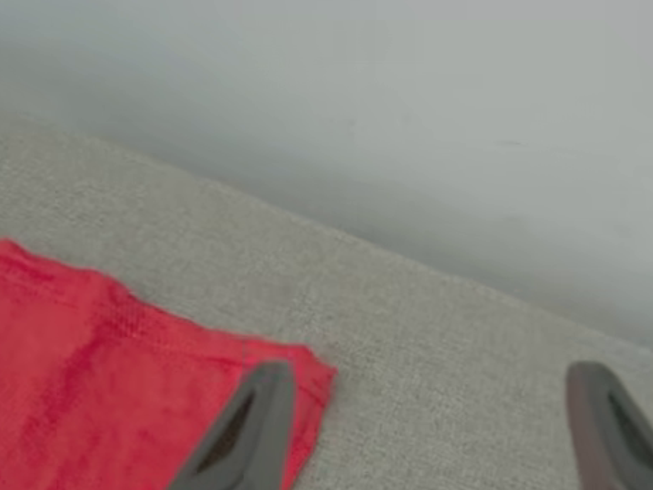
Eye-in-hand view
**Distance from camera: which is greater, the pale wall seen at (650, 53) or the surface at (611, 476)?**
pale wall seen at (650, 53)

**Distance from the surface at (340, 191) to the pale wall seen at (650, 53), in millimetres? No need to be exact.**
231

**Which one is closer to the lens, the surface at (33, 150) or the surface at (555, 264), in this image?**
surface at (33, 150)

